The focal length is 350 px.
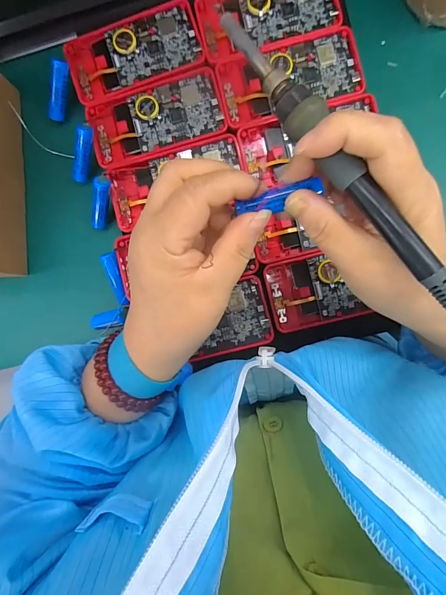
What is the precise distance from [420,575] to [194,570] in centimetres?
7.9

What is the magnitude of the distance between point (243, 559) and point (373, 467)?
0.09 meters

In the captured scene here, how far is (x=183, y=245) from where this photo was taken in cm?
17.8

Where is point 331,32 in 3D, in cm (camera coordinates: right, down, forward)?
(9.6, -23.3, 30.3)

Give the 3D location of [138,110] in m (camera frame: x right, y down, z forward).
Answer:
(-0.078, -0.171, 0.317)

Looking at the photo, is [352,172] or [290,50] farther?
[290,50]

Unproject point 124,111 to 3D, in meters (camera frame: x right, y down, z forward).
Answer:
(-0.091, -0.171, 0.318)

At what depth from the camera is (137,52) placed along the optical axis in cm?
31.7

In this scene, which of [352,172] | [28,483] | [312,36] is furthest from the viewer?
[312,36]

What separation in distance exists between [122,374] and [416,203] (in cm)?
19.5

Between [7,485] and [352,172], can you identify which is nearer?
[352,172]

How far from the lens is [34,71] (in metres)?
0.36

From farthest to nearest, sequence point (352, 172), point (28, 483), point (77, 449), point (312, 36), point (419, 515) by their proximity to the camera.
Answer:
1. point (312, 36)
2. point (28, 483)
3. point (77, 449)
4. point (352, 172)
5. point (419, 515)

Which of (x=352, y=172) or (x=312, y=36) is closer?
(x=352, y=172)

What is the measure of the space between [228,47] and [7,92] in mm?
211

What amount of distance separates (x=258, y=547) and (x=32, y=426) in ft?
0.47

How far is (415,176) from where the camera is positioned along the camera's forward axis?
15.8 cm

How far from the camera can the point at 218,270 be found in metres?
0.19

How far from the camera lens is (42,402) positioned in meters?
0.22

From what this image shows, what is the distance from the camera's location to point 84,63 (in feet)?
1.08

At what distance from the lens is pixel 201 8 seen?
0.31 metres

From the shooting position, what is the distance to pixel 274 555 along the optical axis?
0.567ft

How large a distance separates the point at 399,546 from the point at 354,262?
125 mm
